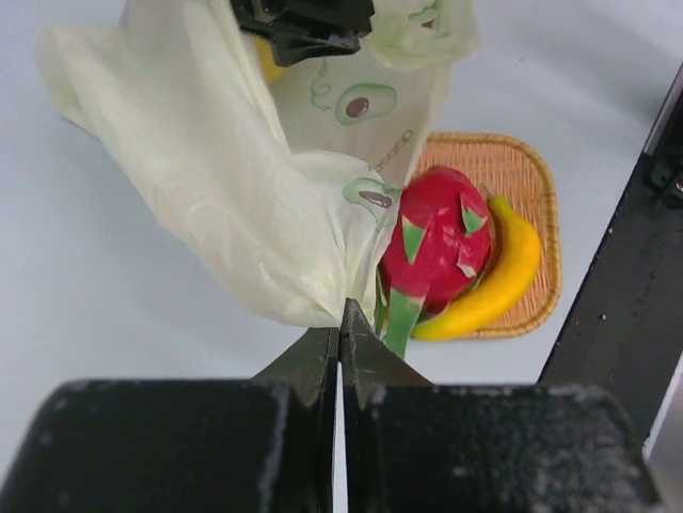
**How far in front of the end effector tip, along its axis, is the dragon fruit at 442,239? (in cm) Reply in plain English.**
13.1 cm more.

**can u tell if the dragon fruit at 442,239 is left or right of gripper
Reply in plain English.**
Right!

